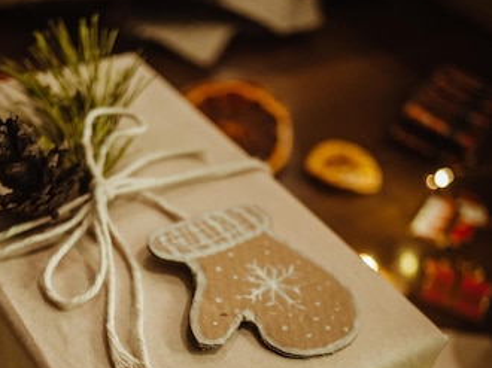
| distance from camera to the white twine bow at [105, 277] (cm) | 48.8 |
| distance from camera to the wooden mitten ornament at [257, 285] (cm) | 49.4 |
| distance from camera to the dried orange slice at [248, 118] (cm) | 72.3 |
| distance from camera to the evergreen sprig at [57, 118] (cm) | 53.7 |
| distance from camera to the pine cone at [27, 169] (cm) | 49.2 |
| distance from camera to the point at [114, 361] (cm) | 45.6 |
